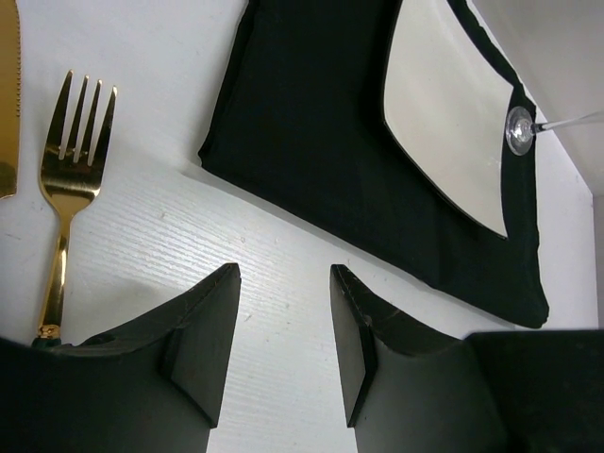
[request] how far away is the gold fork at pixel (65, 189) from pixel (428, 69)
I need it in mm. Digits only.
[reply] 315
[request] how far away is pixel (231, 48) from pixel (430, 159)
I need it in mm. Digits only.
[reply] 189
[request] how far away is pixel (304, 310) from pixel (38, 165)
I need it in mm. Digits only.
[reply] 160
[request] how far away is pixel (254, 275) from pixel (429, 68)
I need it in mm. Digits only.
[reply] 262
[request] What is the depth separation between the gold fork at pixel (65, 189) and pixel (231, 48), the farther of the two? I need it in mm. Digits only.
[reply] 67
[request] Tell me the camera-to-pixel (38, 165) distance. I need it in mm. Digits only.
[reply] 155
